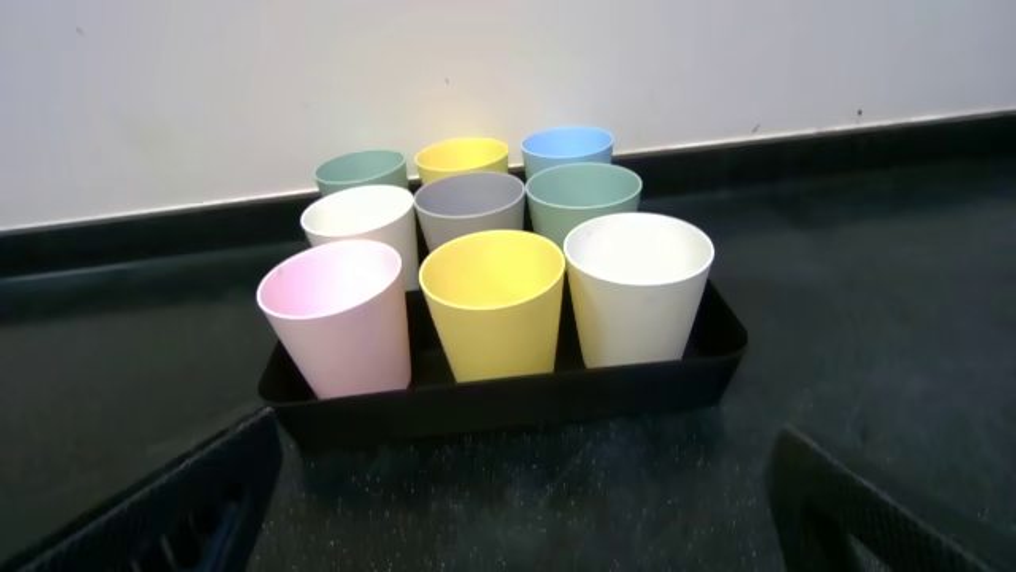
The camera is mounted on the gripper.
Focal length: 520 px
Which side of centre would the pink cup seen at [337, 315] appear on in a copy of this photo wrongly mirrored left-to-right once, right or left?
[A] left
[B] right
B
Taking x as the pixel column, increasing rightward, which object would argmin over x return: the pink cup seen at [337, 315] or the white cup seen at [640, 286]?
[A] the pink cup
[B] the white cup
A
